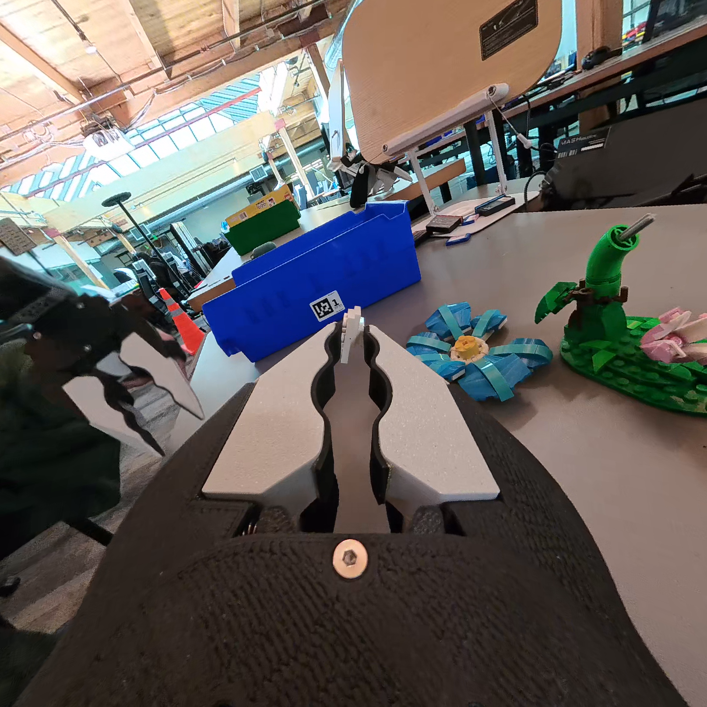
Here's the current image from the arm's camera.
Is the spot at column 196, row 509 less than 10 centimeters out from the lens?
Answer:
yep
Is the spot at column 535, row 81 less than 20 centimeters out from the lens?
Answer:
nope
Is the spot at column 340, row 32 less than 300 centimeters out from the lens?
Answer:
nope
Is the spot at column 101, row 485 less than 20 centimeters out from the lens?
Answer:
nope
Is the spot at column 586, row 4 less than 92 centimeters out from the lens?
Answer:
nope
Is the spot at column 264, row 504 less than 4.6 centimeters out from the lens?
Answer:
nope
